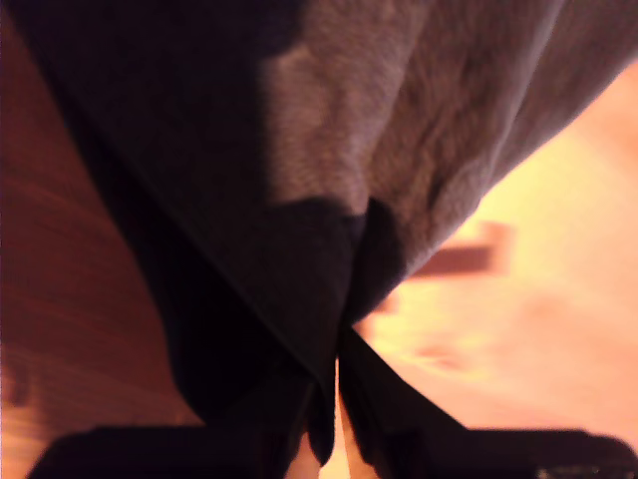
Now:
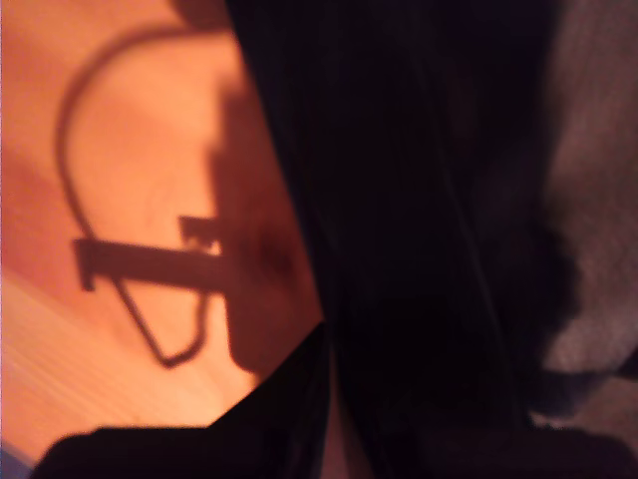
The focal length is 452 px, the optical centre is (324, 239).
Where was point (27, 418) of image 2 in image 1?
out of view
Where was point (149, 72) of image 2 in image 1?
out of view
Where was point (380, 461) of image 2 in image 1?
on the gripper
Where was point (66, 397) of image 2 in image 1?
out of view
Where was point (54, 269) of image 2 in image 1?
out of view
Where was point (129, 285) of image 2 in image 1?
out of view
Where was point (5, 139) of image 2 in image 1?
out of view
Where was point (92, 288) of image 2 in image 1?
out of view
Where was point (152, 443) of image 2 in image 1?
on the gripper
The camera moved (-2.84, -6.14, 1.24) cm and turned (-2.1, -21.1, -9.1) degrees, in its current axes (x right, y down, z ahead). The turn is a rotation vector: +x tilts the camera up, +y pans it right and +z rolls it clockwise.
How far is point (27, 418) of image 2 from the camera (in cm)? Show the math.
Same point in image 1: out of view, so can't triangulate
Estimated depth ~ 18.7 cm
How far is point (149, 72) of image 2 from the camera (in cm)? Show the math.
Same point in image 1: out of view, so can't triangulate
Estimated depth ~ 12.2 cm
